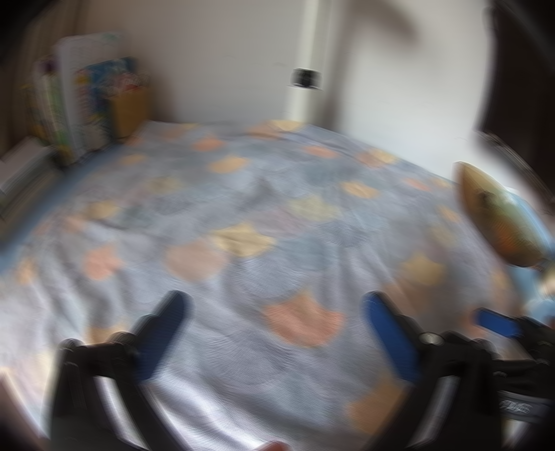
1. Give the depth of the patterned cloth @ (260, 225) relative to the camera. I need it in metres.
0.207 meters
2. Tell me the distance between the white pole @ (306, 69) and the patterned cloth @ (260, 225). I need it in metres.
0.260 meters
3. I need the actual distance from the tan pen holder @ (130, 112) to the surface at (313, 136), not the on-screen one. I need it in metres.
0.389 meters
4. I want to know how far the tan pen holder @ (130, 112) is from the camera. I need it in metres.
0.330 meters
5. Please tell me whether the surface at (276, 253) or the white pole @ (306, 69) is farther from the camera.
the white pole @ (306, 69)
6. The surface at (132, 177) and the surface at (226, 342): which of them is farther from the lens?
the surface at (132, 177)
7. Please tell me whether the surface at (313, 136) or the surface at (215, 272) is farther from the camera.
the surface at (313, 136)
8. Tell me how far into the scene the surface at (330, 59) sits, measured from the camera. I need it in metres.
0.293 meters
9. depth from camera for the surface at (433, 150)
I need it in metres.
0.356 meters
